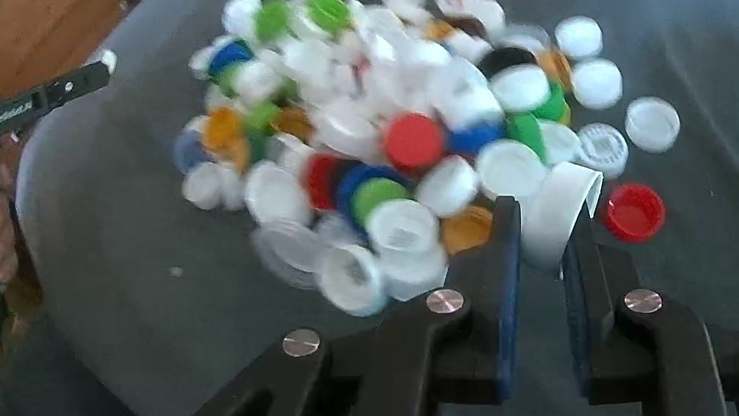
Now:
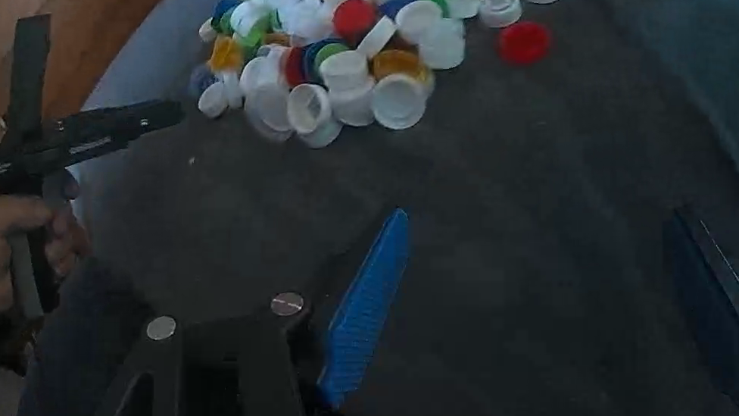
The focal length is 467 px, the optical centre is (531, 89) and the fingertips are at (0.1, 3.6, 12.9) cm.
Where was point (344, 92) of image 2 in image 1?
[405, 267]
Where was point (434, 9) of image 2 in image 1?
[530, 156]
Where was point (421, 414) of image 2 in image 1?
out of view
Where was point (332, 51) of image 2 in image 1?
[385, 196]
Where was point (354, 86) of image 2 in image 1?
[418, 260]
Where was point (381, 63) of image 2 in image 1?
[453, 225]
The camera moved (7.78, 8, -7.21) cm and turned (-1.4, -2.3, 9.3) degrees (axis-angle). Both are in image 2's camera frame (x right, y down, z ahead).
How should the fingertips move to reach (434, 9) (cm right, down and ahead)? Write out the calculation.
Same point in image 1: (530, 156)
Lens distortion: small
Without the rotation = (530, 156) rotated by (1.4, 2.3, -9.3) degrees = (559, 142)
Shift in y = 142 − 9 = 133 px
Pixels from centre = 142 − 89 = 53 px
Depth = (focal length × move down − pixels from centre × move ahead) ÷ shift = (467 × 8 − 53 × (-7.21)) ÷ 133 = (3736 − (-382.13)) ÷ 133 = 4118.13 ÷ 133 = 31.0 cm
Right of the camera ≈ -6.6 cm
Down from the camera ≈ -5.5 cm
From the fingertips = (right, down, depth) − fingertips = (-6.6, -5.5, 31.0) − (0.1, 3.6, 12.9) = (-6.7, -9.1, 18.1) cm
Would closing now pinch that exact spot? no
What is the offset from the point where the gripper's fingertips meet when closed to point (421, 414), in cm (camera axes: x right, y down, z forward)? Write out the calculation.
Same point in image 1: out of view, so can't triangulate
Depth by eye ≈ 17.2 cm
Right of the camera ≈ -5.1 cm
Down from the camera ≈ 14.9 cm
From the fingertips = (right, down, depth) − fingertips = (-5.1, 14.9, 17.2) − (0.1, 3.6, 12.9) = (-5.2, 11.3, 4.3) cm
Would closing now pinch that exact spot? no
